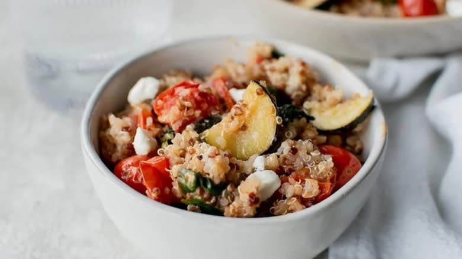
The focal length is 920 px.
The estimated depth of the crumbled feta cheese at (x=143, y=90) from the camera is 18.5 in.
From the viewpoint of this photo, the red tomato piece at (x=184, y=105) is 17.5 in away.
In the real scene, the crumbled feta cheese at (x=143, y=90) and the red tomato piece at (x=184, y=105) are separated by 1.4 in, point to point.
Along the camera's viewing axis, the roasted zucchini slice at (x=246, y=125) is 16.8 in out.
From where the picture was taken, point (x=410, y=56) is about 22.4 in away.
